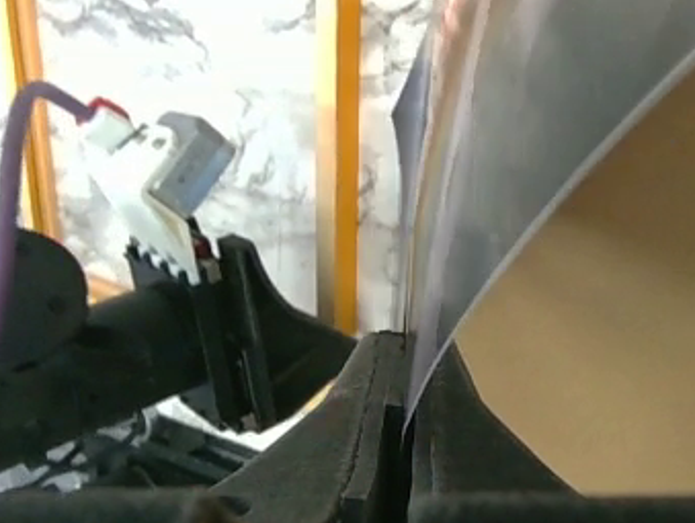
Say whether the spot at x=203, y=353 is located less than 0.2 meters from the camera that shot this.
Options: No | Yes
No
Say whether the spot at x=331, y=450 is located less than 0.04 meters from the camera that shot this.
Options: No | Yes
No
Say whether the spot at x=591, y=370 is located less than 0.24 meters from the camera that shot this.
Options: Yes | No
No
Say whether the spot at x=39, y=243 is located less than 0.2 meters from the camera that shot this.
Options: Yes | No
No
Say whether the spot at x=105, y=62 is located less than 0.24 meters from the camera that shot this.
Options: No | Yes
No
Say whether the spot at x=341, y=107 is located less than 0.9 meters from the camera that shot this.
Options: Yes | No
Yes
